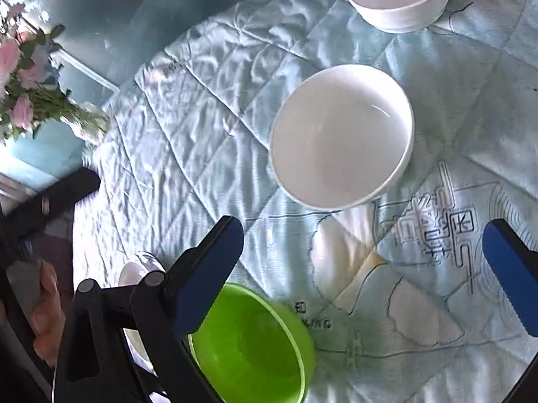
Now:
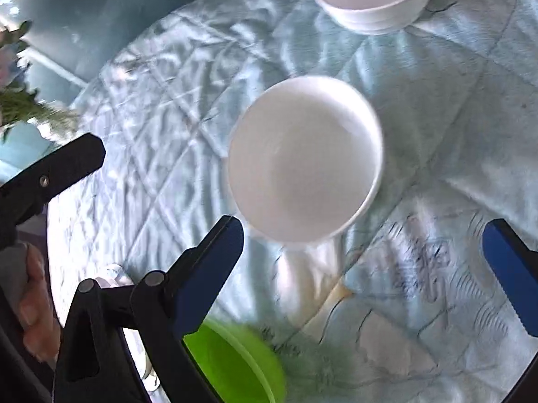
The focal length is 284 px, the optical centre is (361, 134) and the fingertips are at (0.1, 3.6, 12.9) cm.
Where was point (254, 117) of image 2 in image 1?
[295, 103]
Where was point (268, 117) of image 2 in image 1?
[309, 102]
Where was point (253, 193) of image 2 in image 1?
[295, 171]
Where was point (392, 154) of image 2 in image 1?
[420, 134]
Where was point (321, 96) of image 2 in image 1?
[357, 82]
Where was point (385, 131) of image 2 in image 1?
[413, 113]
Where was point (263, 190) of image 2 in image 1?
[304, 168]
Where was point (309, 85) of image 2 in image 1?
[345, 73]
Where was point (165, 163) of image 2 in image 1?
[204, 153]
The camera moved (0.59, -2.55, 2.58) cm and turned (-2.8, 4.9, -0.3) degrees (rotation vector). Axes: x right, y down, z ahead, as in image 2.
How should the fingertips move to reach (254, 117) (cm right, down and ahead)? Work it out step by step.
Same point in image 1: (295, 103)
Lens distortion: small
Corrected for the turn = (295, 103) rotated by (2.8, -4.9, 0.3) degrees = (268, 88)
Parallax in y = 88 − 117 = -29 px
Pixels from centre = 88 − 134 = -46 px
Depth = (focal length × move down − pixels from centre × move ahead) ÷ parallax = (284 × (-2.55) − (-46) × 2.58) ÷ (-29) = (-724.2 − (-118.68)) ÷ (-29) = -605.52 ÷ (-29) = 20.9 cm
Right of the camera ≈ -8.3 cm
Down from the camera ≈ -1.3 cm
Offset = (right, down, depth) − fingertips = (-8.3, -1.3, 20.9) − (0.1, 3.6, 12.9) = (-8.4, -4.9, 8.0) cm
If I closed now, would that point be between the fingertips? no
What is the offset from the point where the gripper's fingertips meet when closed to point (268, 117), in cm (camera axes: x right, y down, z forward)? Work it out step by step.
Same point in image 1: (309, 102)
Lens distortion: small
Corrected for the turn = (309, 102) rotated by (2.8, -4.9, 0.3) degrees = (283, 87)
Parallax in y = 87 − 117 = -30 px
Pixels from centre = 87 − 134 = -47 px
Depth = (focal length × move down − pixels from centre × move ahead) ÷ parallax = (284 × (-2.55) − (-47) × 2.58) ÷ (-30) = (-724.2 − (-121.26)) ÷ (-30) = -602.94 ÷ (-30) = 20.1 cm
Right of the camera ≈ -6.8 cm
Down from the camera ≈ -1.3 cm
Offset = (right, down, depth) − fingertips = (-6.8, -1.3, 20.1) − (0.1, 3.6, 12.9) = (-6.9, -4.9, 7.2) cm
If I closed now, would that point be between the fingertips? no
